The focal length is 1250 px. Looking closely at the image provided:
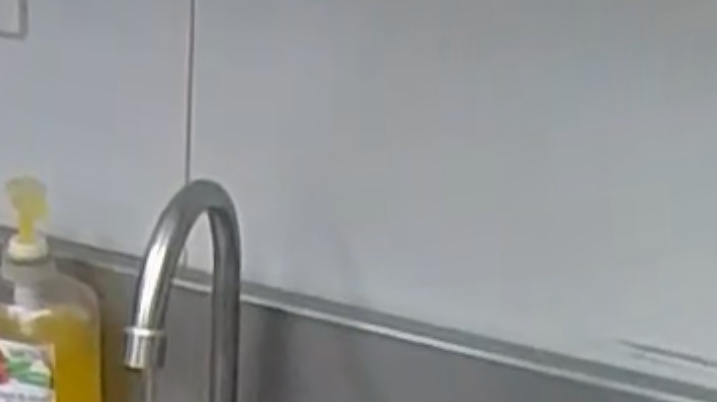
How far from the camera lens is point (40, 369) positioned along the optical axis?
0.830m

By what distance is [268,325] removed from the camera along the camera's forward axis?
832 millimetres

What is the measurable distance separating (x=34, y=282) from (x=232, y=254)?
15.1 centimetres

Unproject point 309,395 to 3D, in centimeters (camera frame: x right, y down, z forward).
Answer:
(-3.3, 13.1, 84.1)

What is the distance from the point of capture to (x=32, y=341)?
82.8 centimetres

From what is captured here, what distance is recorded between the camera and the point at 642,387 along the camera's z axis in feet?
2.490

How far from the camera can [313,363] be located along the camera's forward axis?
0.829 metres

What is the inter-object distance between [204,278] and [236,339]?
0.157 feet

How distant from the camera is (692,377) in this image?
75.8 centimetres

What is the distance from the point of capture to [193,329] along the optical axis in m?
0.857

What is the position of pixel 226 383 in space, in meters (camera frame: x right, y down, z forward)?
(-0.092, 0.128, 0.876)

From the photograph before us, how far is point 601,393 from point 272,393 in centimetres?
22.9

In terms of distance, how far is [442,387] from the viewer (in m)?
0.793

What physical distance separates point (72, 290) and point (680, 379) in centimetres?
40.4

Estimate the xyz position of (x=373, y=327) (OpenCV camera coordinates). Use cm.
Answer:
(0.9, 8.1, 80.1)

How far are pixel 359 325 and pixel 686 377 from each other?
20.4 cm

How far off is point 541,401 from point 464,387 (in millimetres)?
49

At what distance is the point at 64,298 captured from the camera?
0.846 m
